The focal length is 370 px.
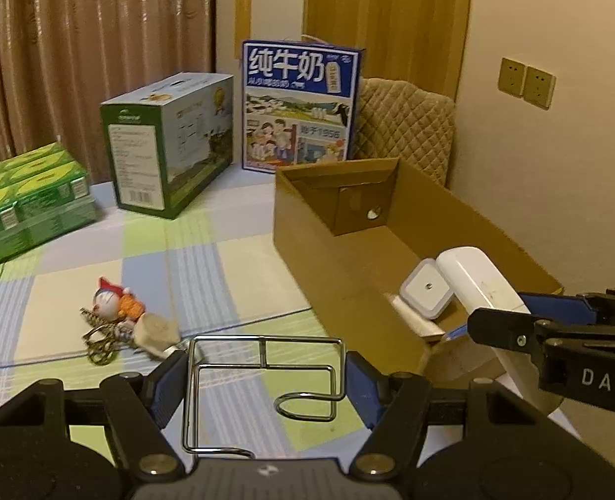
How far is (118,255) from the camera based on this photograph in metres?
0.510

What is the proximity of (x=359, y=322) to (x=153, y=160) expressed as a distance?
405 mm

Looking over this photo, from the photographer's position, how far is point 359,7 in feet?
2.287

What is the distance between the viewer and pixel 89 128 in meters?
1.277

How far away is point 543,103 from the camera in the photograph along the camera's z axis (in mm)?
717

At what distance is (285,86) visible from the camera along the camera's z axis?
65.4cm

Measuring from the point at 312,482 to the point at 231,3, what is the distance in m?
1.357

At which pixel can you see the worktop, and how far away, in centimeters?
[198,270], 50.3 centimeters

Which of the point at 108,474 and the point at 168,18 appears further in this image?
the point at 168,18

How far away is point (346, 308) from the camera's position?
370mm

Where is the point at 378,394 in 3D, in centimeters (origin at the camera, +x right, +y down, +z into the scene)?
(2.2, 4.3, 10.5)

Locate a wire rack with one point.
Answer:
(263, 366)

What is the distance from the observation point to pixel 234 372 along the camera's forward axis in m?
0.376

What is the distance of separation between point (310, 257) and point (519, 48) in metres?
0.806

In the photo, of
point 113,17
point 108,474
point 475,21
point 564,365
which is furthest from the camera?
point 113,17

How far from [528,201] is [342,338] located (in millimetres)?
730

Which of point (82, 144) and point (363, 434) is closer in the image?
point (363, 434)

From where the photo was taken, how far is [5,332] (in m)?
0.354

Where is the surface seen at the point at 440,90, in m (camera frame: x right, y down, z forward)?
(0.381, -0.446, 0.926)
